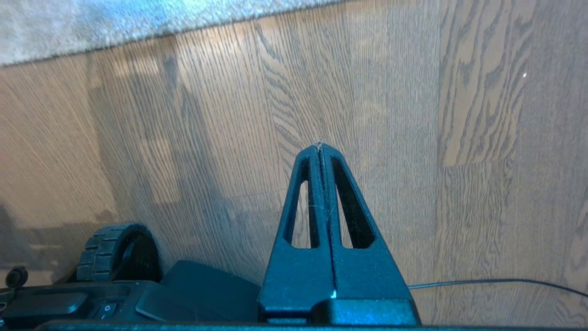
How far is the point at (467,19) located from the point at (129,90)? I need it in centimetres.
Close to 49.9 cm.

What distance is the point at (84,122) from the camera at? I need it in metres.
About 0.471 m from the camera.

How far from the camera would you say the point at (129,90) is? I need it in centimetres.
The point at (129,90) sits about 45.0 cm away.

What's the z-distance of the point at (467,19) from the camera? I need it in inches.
The point at (467,19) sits about 15.6 in away.

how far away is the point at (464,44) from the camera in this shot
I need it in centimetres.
The point at (464,44) sits about 41.0 cm away.

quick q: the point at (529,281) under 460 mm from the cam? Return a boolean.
false

